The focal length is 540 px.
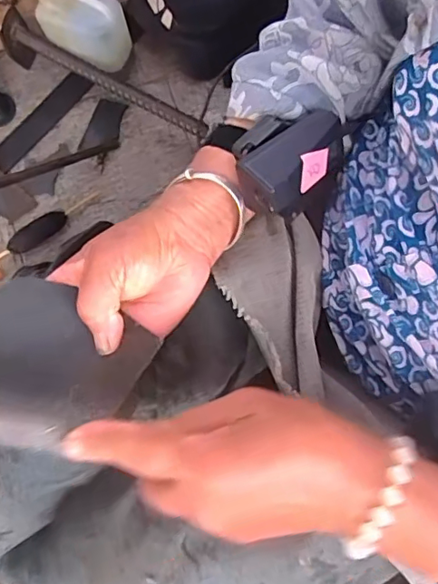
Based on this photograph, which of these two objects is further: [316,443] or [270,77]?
[270,77]

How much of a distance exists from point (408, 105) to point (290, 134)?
0.065 metres

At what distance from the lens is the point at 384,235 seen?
12.37 inches

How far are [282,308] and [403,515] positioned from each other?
0.138m

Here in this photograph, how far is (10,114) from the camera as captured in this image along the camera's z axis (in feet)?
2.631

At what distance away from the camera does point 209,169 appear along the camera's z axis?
1.100 ft

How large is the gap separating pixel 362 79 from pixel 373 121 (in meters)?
0.031

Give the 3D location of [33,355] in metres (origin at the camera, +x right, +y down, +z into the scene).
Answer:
(-0.110, 0.037, 0.319)

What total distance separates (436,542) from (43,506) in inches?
9.76

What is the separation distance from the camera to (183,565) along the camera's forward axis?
13.38 inches

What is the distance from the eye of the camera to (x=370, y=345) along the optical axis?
1.172 feet

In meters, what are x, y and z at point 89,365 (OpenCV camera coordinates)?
(-0.078, 0.043, 0.326)

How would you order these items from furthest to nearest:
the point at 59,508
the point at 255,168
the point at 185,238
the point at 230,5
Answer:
the point at 230,5 → the point at 59,508 → the point at 185,238 → the point at 255,168

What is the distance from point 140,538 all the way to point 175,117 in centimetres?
55.7

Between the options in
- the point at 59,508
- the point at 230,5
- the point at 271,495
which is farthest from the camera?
the point at 230,5

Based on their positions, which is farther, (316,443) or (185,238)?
(185,238)

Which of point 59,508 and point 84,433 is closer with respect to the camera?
point 84,433

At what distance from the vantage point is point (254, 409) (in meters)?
0.272

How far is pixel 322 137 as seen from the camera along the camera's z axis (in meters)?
0.304

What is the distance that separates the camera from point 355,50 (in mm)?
319

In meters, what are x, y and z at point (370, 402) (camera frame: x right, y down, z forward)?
(0.100, 0.072, 0.369)

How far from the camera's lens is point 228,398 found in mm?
286

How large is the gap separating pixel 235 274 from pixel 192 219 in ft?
0.162
